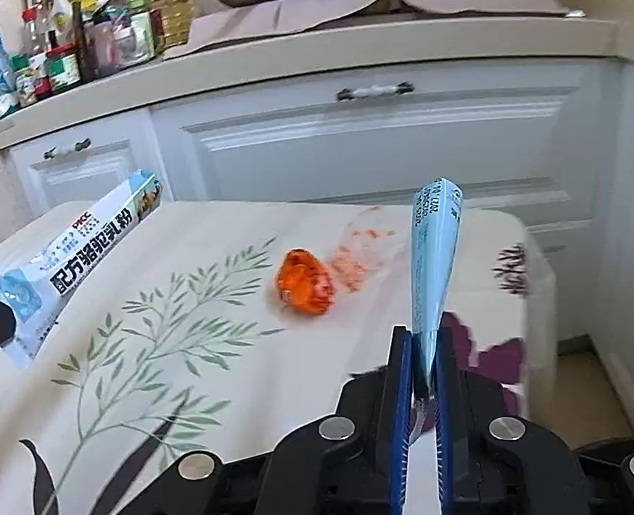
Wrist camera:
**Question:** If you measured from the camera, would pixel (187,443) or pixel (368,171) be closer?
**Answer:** Pixel (187,443)

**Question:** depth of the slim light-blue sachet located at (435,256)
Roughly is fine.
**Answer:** Approx. 130 mm

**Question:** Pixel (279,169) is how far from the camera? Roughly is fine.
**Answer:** Approx. 746 mm

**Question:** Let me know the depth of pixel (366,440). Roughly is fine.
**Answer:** Approx. 83 mm

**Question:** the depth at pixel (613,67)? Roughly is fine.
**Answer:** Approx. 568 mm

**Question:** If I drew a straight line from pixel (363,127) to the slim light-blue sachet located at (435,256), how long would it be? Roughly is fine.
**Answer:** Approx. 597 mm

